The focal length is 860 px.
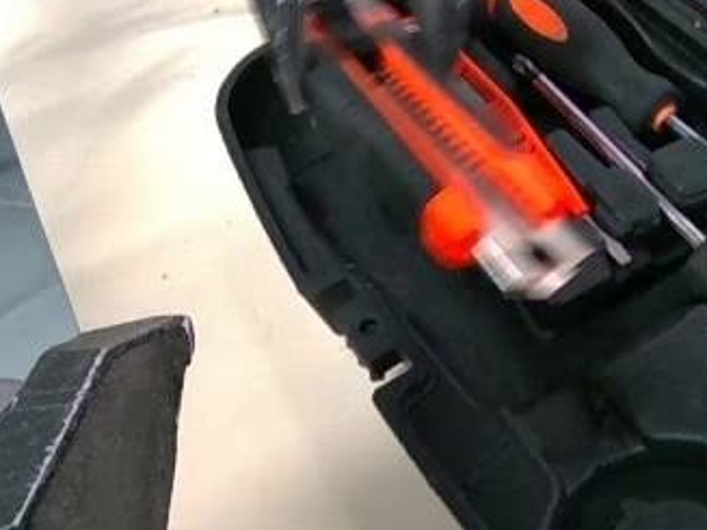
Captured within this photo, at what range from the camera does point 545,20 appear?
10.84 inches

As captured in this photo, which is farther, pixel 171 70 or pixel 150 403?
pixel 171 70

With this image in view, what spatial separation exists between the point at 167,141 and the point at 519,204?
160mm

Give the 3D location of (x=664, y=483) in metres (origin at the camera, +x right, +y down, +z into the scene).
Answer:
(0.071, 0.049, 0.189)

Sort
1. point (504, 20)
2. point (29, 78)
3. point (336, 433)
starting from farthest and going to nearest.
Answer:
point (29, 78)
point (504, 20)
point (336, 433)

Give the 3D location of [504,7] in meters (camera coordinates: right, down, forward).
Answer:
(0.050, -0.084, 0.286)

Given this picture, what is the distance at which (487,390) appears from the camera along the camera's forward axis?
210 mm

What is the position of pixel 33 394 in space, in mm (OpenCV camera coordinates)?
(-26, 11, 71)

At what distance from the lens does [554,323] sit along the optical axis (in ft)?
0.740

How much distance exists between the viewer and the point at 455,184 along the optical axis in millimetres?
204

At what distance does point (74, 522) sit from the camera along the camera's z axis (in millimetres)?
65

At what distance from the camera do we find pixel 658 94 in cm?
24.8

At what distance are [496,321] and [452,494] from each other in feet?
0.193

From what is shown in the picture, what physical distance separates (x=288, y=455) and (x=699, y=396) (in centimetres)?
10.6

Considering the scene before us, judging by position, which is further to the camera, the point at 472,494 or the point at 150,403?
the point at 472,494

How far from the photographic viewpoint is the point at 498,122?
9.00 inches

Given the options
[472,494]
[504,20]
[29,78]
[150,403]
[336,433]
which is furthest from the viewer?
[29,78]

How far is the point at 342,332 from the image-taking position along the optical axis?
0.217 m

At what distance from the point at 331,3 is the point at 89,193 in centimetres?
12.0

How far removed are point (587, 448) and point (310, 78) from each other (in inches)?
4.68

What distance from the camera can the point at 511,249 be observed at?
19.5cm

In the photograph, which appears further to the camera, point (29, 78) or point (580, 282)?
point (29, 78)

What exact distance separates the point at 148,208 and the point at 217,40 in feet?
0.276
